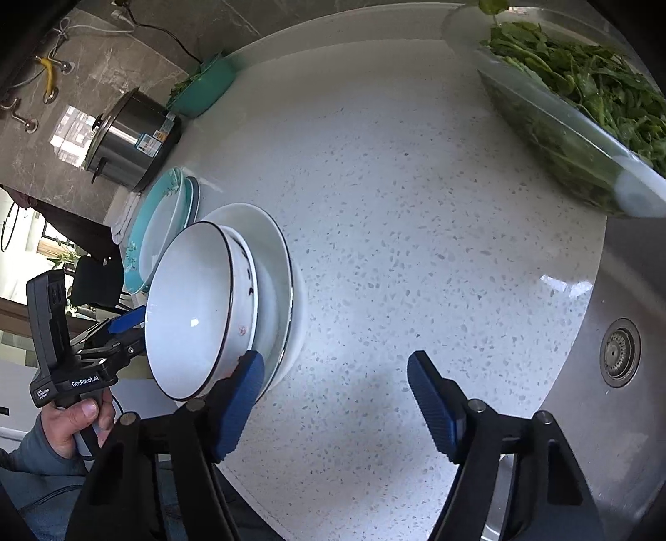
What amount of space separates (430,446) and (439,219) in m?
0.140

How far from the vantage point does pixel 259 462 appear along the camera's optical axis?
17.4 centimetres

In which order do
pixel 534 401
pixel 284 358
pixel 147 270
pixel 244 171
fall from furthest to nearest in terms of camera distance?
pixel 147 270 → pixel 244 171 → pixel 284 358 → pixel 534 401

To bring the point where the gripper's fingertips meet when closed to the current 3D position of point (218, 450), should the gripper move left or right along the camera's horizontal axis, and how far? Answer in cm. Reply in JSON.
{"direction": "left", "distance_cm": 3.5}

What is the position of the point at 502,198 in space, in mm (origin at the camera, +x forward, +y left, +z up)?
(126, -105, 55)

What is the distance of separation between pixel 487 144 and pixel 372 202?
99 mm

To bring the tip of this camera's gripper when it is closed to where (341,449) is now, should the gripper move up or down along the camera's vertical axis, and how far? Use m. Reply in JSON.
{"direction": "down", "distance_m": 0.072}

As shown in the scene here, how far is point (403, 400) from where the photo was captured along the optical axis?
0.449 feet

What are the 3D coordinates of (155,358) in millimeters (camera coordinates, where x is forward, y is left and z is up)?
(171, 149, -59)

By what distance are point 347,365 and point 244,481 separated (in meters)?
0.160

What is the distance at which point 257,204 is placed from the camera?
23.3 centimetres

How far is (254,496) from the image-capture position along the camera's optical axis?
168 millimetres

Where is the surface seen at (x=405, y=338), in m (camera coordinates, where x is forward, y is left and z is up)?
(0.145, -0.043, -0.030)

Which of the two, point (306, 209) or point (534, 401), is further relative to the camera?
point (306, 209)

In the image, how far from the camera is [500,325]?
11.7 centimetres

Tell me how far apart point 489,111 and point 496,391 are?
0.201 metres

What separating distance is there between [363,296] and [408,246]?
0.043m

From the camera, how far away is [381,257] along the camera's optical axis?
16.4 centimetres

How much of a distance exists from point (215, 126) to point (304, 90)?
205 mm

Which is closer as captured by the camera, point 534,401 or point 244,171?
point 534,401

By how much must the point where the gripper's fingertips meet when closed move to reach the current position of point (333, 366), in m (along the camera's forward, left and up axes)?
(0.034, 0.001, -0.015)

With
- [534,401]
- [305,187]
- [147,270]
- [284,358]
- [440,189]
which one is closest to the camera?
[534,401]

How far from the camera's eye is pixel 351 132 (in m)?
0.199

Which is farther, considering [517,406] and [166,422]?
[517,406]

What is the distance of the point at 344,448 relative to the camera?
0.147 meters

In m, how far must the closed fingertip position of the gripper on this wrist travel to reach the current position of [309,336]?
0.050

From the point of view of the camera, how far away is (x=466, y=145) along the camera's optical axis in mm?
143
